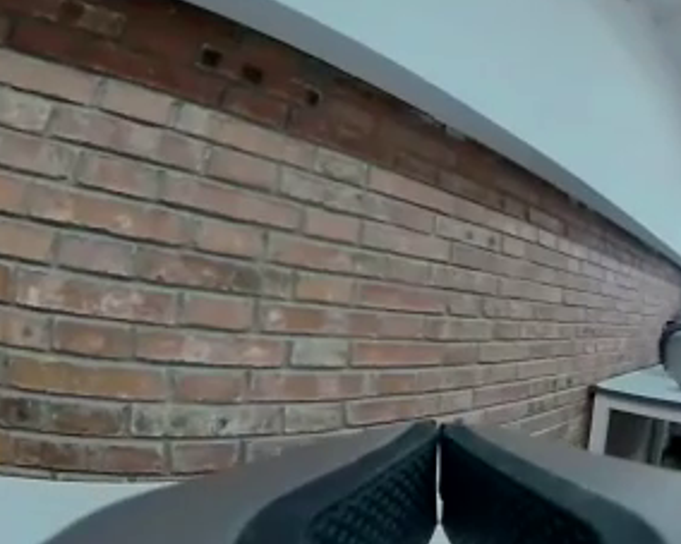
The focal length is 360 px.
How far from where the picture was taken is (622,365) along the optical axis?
134.7 centimetres

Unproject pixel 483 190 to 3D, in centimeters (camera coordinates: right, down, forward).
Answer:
(36.5, -21.3, 87.6)

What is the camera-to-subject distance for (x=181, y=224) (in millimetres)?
564

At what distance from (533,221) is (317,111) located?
72.0 cm

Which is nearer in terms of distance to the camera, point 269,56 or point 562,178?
point 269,56

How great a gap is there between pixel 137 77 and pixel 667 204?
2216 millimetres

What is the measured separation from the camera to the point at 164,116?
21.48 inches

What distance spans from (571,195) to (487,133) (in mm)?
510

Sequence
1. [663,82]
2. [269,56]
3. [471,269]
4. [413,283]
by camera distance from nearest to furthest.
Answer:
1. [269,56]
2. [413,283]
3. [471,269]
4. [663,82]

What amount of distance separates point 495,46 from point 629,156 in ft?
2.941

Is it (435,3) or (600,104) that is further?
(600,104)

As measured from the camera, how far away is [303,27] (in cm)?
53.2

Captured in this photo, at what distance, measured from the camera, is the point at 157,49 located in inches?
20.91

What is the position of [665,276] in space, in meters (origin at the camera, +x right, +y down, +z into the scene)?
(2.024, 0.064, 1.718)

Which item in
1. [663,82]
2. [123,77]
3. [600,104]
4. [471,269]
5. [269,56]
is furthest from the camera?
[663,82]

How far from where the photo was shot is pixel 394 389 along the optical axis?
74.5 centimetres

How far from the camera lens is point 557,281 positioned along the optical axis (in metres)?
1.049

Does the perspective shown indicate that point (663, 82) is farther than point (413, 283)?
Yes

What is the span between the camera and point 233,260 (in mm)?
602

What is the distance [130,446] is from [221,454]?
0.472 feet

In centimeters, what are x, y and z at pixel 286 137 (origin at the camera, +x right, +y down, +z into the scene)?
(-10.2, -23.8, 63.8)

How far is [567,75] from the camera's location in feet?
2.896

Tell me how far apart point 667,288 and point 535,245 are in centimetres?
170.6
